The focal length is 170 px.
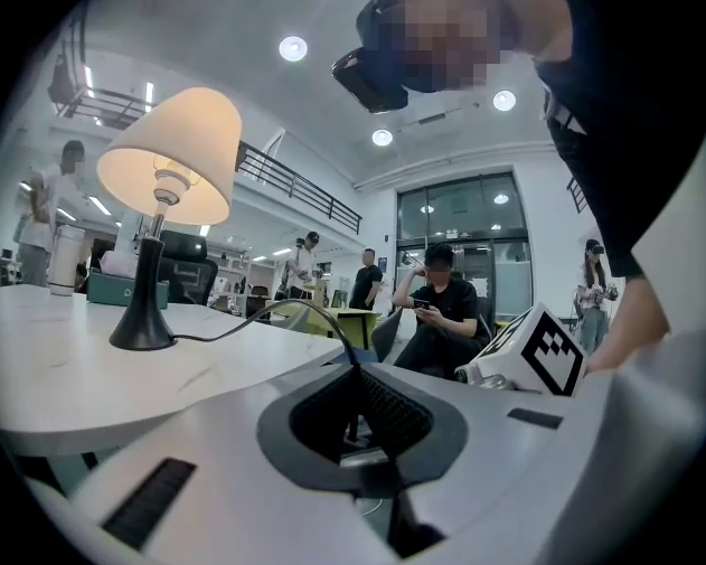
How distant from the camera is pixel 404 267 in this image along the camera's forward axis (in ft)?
14.63

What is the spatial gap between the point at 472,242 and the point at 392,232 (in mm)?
2105

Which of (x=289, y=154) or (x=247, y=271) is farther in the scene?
(x=289, y=154)

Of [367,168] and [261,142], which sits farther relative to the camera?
[367,168]

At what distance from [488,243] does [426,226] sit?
1.61m

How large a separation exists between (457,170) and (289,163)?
13.746ft

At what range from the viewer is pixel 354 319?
1.64 metres

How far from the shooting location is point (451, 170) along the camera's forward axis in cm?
355.8

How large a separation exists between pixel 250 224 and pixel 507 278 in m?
5.88

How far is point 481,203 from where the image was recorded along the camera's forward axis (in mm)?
3399

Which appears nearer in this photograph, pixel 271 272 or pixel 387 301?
pixel 387 301

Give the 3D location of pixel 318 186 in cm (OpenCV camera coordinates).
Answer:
(-89.5, -248.5, 394.1)

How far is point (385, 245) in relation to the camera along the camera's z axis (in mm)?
4597

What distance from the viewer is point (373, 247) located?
4824mm

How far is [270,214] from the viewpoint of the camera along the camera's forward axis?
2943 millimetres

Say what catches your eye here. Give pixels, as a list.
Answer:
- thin cord (255, 317)

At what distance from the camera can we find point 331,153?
412.5 centimetres

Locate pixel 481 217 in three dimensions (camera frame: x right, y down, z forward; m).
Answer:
(3.162, -1.595, 3.389)
